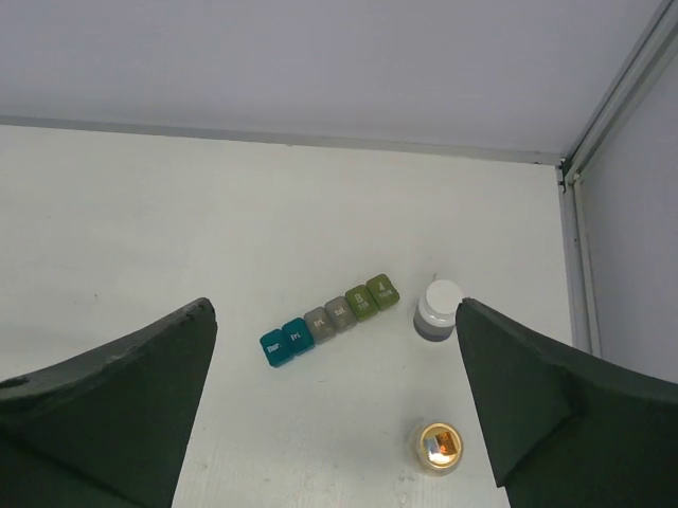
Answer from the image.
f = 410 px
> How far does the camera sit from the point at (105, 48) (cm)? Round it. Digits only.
60
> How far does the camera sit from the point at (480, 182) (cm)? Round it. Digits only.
59
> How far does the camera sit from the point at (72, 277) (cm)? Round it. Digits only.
57
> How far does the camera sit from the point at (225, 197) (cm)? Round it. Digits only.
62
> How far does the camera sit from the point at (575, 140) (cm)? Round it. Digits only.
59
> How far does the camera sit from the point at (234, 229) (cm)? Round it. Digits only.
59
